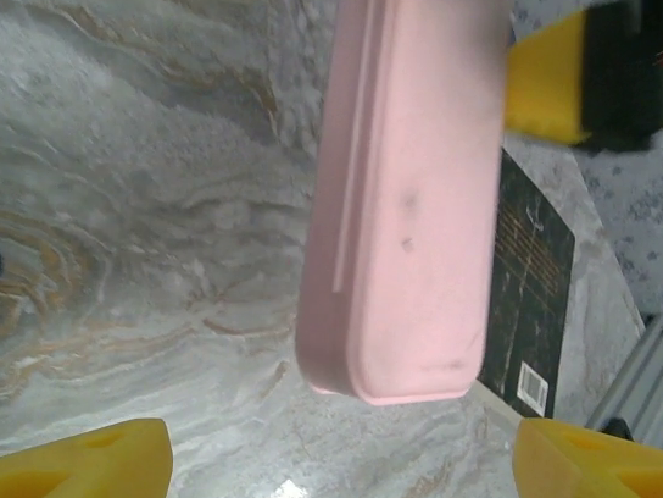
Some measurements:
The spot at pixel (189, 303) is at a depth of 0.24m.
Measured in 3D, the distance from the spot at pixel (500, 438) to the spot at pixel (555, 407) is 0.08m.
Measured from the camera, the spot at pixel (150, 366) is 0.22m away.
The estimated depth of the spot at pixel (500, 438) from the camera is 0.36m.
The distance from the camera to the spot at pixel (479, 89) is 0.18m.
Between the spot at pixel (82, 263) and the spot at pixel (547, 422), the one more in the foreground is the spot at pixel (547, 422).
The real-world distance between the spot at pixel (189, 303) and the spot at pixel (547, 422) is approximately 0.19m.
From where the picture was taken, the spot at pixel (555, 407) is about 0.41m away.
